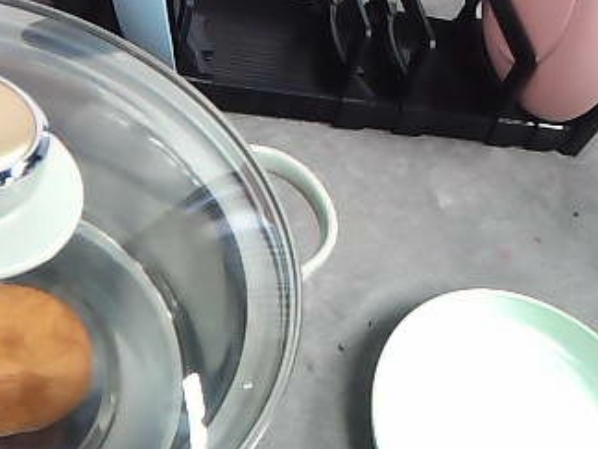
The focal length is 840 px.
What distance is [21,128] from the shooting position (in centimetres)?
25.2

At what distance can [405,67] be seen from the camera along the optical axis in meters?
0.605

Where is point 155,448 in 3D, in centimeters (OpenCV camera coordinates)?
(-6.2, 9.7, 36.0)

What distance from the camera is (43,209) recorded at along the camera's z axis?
0.858 feet

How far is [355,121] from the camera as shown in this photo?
60.0 cm

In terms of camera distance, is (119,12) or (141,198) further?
(119,12)

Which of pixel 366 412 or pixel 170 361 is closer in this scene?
pixel 170 361

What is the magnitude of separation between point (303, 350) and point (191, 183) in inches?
5.71

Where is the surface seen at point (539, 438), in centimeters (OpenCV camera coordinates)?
(14.3, 12.7, 48.4)

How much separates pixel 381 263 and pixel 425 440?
0.409 feet

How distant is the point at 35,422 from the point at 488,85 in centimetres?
45.0

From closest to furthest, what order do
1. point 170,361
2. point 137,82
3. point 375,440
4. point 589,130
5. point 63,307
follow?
point 63,307
point 137,82
point 170,361
point 375,440
point 589,130

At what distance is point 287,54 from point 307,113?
0.056 metres

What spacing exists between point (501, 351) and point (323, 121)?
0.203 metres

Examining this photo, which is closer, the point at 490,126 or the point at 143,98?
the point at 143,98

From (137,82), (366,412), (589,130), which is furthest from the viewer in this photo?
(589,130)

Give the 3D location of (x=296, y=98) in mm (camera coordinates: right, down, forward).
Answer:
(-2, -84, 577)

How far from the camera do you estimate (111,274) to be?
41.1 centimetres

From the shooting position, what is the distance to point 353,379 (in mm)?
471

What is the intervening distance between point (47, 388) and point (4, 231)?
0.085 metres

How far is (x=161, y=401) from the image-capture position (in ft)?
1.242

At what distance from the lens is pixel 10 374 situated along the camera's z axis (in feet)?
1.006

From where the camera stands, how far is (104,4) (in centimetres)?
49.9
